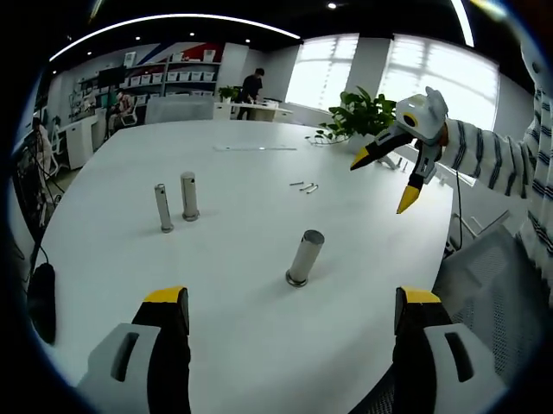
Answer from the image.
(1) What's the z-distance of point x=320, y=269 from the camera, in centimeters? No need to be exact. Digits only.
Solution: 21
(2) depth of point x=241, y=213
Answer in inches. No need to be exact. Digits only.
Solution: 10
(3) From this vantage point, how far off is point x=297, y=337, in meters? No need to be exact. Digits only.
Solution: 0.14
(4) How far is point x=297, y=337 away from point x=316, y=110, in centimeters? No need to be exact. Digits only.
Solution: 354
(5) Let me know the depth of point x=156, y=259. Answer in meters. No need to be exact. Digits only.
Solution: 0.16
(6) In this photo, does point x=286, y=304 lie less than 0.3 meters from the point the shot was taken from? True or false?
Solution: True
